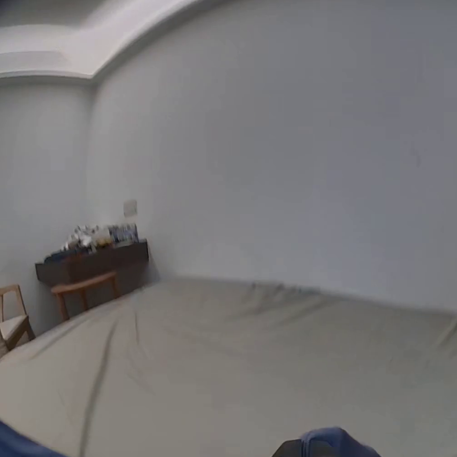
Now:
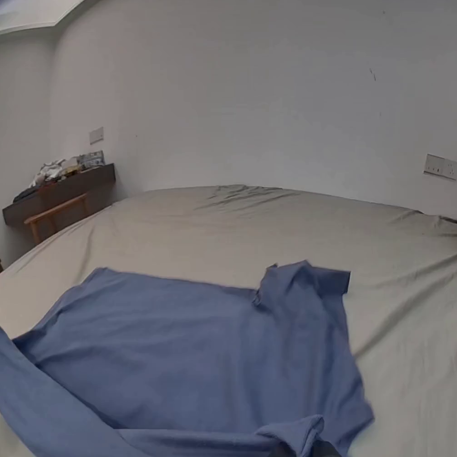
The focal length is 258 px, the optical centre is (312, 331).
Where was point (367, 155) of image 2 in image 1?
[411, 255]
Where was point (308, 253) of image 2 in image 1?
[350, 416]
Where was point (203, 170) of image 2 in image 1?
[236, 263]
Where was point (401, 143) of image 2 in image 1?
[448, 239]
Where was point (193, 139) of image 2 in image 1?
[226, 228]
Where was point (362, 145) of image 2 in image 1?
[406, 244]
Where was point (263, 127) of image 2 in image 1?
[300, 221]
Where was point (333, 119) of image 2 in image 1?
[375, 213]
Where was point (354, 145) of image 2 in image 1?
[397, 244]
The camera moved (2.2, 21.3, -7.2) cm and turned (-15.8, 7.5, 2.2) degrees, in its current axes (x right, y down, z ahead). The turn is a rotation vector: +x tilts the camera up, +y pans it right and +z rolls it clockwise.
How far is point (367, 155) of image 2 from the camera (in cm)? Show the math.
Match in image 1: (411, 255)
Lens distortion: too large to triangulate
Estimated depth ≈ 103.0 cm
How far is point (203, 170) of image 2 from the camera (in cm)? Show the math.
Match in image 1: (236, 263)
Lens distortion: too large to triangulate
Estimated depth ≈ 118.4 cm
